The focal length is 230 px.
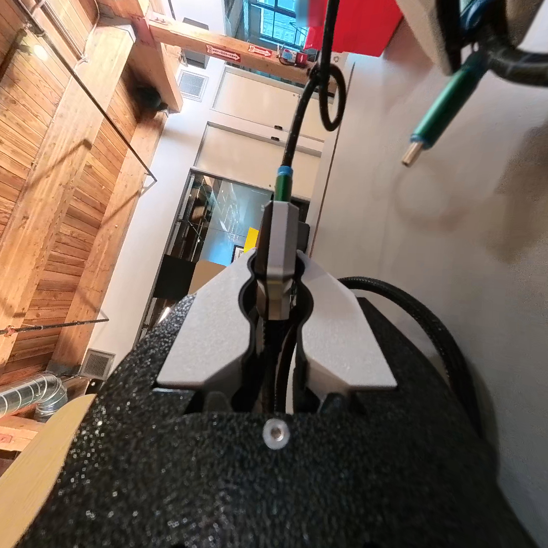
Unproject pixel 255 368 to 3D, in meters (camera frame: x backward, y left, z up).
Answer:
(-0.112, 0.009, -0.046)

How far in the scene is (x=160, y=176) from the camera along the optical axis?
3.985 metres

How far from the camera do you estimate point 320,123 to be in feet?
14.614

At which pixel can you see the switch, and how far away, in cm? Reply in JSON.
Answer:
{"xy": [277, 261], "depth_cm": 10.4}

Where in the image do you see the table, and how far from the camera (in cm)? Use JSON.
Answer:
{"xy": [444, 267], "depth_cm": 11.3}

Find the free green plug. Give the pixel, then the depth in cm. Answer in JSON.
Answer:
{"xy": [435, 109], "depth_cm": 9.6}

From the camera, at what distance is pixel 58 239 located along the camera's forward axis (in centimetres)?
299.4

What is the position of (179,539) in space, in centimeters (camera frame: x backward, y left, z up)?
(-3.7, 1.5, -4.3)

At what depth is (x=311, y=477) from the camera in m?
0.043

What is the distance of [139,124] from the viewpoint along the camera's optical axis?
3.956m

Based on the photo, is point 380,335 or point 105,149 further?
point 105,149

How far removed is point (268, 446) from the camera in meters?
0.048

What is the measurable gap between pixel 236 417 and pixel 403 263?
137 millimetres

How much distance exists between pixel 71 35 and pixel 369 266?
165.72 inches

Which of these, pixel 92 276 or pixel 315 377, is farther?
pixel 92 276

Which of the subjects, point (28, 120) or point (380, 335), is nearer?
point (380, 335)

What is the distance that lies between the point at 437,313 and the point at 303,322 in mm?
71

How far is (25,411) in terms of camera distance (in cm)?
253.7

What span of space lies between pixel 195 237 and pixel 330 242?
3.991m

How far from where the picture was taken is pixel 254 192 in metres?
4.199
